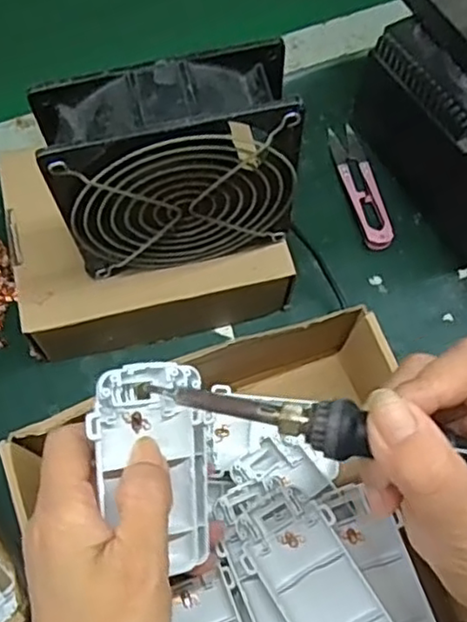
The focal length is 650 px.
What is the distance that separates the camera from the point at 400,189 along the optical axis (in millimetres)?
475

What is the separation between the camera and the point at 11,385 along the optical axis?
1.333 ft

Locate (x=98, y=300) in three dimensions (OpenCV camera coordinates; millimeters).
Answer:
(-79, -6, 381)

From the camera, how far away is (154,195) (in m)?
0.321

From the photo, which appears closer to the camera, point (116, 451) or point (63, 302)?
point (116, 451)

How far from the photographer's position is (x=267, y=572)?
337 mm

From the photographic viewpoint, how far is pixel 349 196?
468 mm

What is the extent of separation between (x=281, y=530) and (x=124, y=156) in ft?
0.675

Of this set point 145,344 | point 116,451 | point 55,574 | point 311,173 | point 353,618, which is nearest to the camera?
point 55,574

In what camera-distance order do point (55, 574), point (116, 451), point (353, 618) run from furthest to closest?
point (353, 618) → point (116, 451) → point (55, 574)

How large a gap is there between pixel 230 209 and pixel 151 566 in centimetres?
18.3

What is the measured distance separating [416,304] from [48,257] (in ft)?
0.789

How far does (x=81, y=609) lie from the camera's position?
242 millimetres

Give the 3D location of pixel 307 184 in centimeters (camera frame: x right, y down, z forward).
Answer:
(5.3, -9.1, 47.9)

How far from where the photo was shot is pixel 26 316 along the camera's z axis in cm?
37.4

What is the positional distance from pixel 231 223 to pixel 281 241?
45 mm

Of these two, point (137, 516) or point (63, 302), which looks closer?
point (137, 516)

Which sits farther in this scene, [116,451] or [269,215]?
[269,215]

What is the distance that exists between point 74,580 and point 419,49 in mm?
365

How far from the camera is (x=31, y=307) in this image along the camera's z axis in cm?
37.6

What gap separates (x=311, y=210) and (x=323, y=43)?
0.502 feet

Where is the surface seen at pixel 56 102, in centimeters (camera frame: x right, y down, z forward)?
(-8.2, -9.5, 30.1)

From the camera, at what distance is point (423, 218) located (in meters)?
0.466
